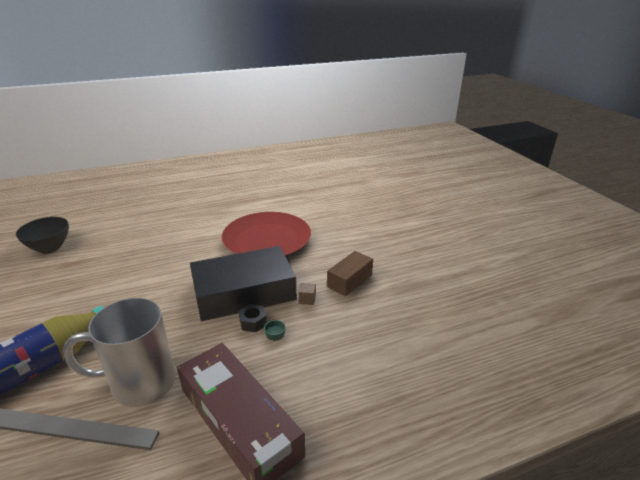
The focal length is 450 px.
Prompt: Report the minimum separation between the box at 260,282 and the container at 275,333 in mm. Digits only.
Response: 48

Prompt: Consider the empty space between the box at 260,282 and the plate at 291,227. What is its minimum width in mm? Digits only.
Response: 7

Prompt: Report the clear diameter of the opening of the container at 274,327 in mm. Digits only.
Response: 30

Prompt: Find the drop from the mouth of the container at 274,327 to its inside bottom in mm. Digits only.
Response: 10

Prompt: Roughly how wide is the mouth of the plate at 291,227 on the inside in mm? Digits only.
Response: 169

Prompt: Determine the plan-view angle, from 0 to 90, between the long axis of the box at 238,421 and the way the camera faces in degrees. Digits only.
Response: 40

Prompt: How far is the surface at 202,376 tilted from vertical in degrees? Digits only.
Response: 90

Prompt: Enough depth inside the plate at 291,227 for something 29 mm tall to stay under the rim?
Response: Nope

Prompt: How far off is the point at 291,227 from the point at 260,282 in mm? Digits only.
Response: 245

